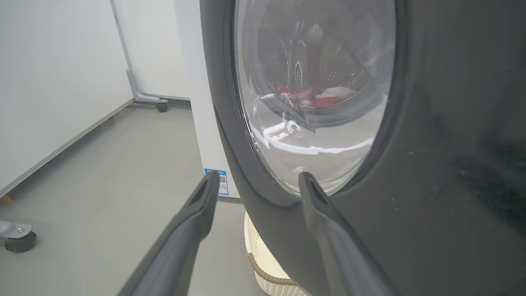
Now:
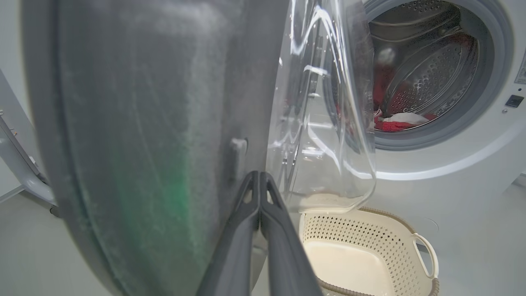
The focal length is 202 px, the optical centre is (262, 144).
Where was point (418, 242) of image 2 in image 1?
hidden
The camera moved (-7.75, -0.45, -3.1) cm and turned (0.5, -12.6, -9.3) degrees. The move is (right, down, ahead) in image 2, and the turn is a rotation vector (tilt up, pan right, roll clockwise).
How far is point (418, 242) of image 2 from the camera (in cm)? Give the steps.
Match in image 1: hidden, so can't triangulate
Depth ≈ 45.7 cm
